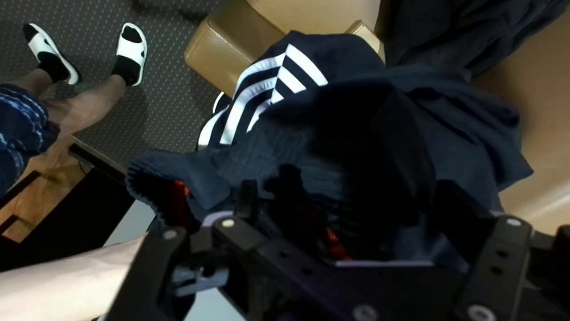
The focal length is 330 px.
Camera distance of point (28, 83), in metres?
Seen from the camera, point (28, 83) lies at a depth of 1.201 metres.
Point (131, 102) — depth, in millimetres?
The estimated depth of point (131, 102) from the camera is 1508 millimetres.
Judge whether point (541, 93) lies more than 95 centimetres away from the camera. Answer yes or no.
no
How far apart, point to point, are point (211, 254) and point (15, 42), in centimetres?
Measured point to point, point (211, 254) and point (15, 42) are 178.0 centimetres apart.
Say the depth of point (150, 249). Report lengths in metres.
The depth of point (150, 249) is 0.100 metres.
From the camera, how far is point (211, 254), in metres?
From the viewpoint of this photo, point (211, 254) is 0.111 metres away.
